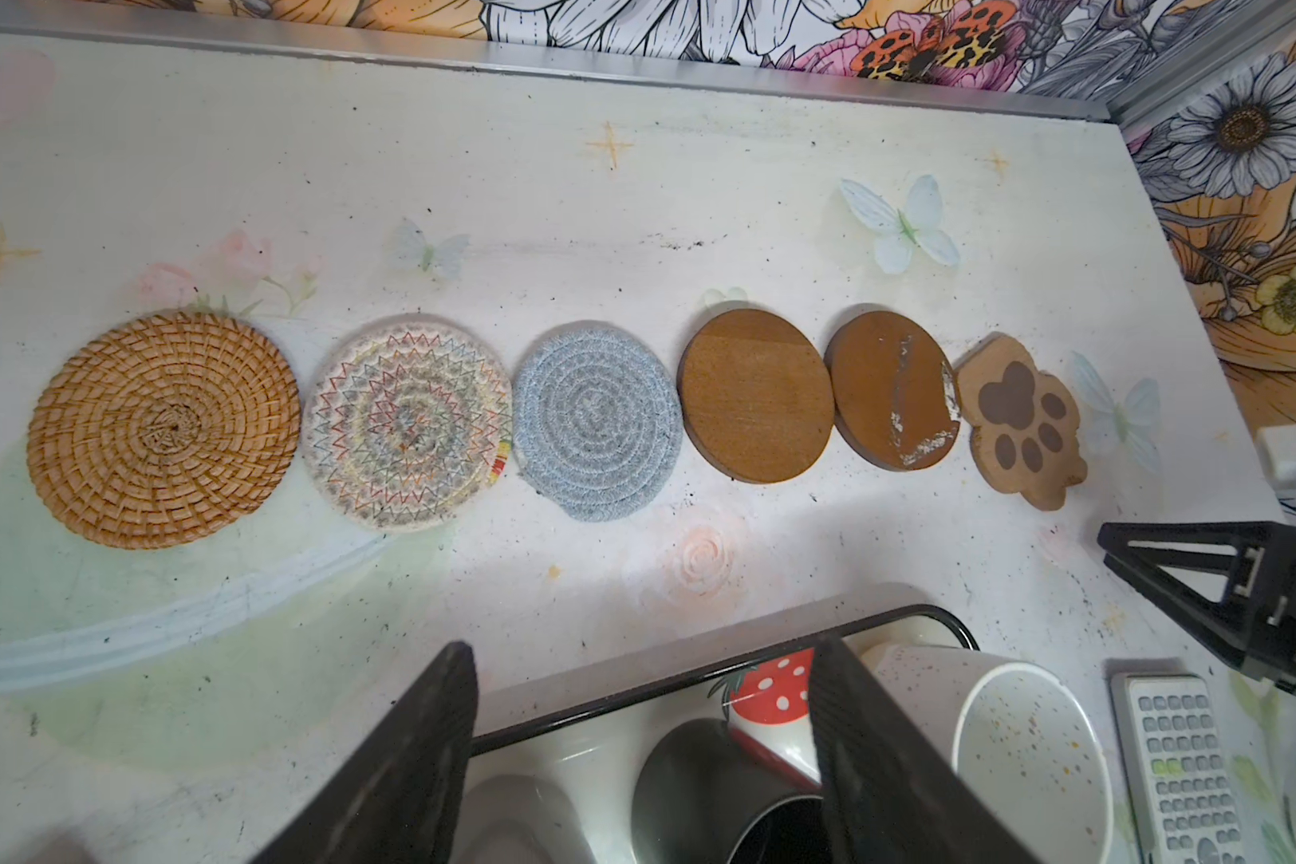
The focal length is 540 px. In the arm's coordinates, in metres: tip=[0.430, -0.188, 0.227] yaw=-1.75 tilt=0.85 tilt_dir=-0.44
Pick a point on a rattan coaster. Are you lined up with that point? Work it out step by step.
Rattan coaster: pixel (163, 433)
Where the gripper would land if it went straight down: (531, 611)
Gap right in the image ≈ -0.179 m
Gap up in the image ≈ 0.077 m
Image right, in the arm's axes = (cos(yaw), sin(yaw)) = (cos(-1.75), sin(-1.75)) = (-0.178, -0.984)
Image up, in the arm's axes = (-sin(yaw), cos(yaw)) = (0.984, -0.178)
Move = gap right × image right + gap up × image up = -0.179 × (-0.178, -0.984) + 0.077 × (0.984, -0.178) = (0.108, 0.162) m
Target = tip + move = (0.430, -0.188) + (0.108, 0.162) = (0.538, -0.026) m
Length of the move = √(0.108² + 0.162²) = 0.195 m
Lined up (within 0.02 m)? 0.195 ≥ 0.02, so no
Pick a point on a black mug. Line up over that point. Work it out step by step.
Black mug: pixel (716, 809)
Where the gripper would land if it went straight down: (531, 611)
Gap right in the image ≈ 0.069 m
Gap up in the image ≈ -0.066 m
Image right, in the arm's axes = (cos(yaw), sin(yaw)) = (cos(-1.75), sin(-1.75)) = (-0.178, -0.984)
Image up, in the arm's axes = (-sin(yaw), cos(yaw)) = (0.984, -0.178)
Move = gap right × image right + gap up × image up = 0.069 × (-0.178, -0.984) + (-0.066) × (0.984, -0.178) = (-0.077, -0.056) m
Target = tip + move = (0.430, -0.188) + (-0.077, -0.056) = (0.353, -0.244) m
Length of the move = √((-0.077)² + (-0.056)²) = 0.095 m
Lined up already (within 0.02 m)? 0.095 ≥ 0.02, so no
